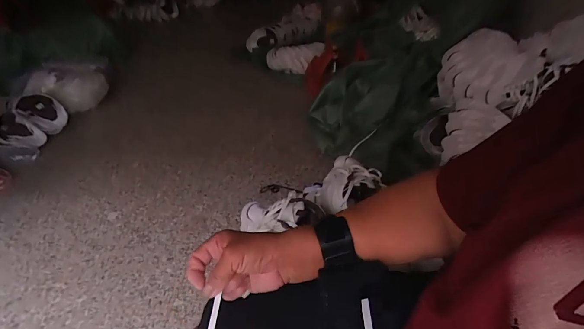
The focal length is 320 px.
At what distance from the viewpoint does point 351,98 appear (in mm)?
1105

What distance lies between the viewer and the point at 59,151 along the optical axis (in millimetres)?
1353

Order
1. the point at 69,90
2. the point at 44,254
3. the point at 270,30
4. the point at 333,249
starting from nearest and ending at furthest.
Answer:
the point at 333,249 → the point at 44,254 → the point at 69,90 → the point at 270,30

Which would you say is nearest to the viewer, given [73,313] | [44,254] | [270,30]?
[73,313]

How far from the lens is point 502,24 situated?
115.2 centimetres

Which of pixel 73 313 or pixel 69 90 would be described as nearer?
pixel 73 313

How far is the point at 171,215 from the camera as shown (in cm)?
105.1

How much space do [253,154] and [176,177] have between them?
314 millimetres

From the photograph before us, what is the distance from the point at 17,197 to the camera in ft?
3.765

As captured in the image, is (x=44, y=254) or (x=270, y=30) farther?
(x=270, y=30)

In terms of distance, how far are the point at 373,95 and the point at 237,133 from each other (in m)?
0.536

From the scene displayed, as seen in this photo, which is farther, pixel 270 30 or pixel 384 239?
pixel 270 30

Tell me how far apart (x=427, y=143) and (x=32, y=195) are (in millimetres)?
1388

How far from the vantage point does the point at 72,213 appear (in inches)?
42.19

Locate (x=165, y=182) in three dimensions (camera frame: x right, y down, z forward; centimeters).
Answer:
(-46.2, 6.5, 116.9)

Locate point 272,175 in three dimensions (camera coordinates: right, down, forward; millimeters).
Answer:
(-69, 41, 1145)

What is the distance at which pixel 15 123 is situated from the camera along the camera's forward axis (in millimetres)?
1328

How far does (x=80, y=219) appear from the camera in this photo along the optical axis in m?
1.051

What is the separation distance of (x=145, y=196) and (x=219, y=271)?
35.42 inches

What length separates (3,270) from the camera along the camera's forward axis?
91.4 centimetres

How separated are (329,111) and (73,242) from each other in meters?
0.954

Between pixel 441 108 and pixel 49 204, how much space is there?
1365mm

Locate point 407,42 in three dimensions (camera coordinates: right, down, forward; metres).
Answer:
(0.411, -0.435, 1.146)
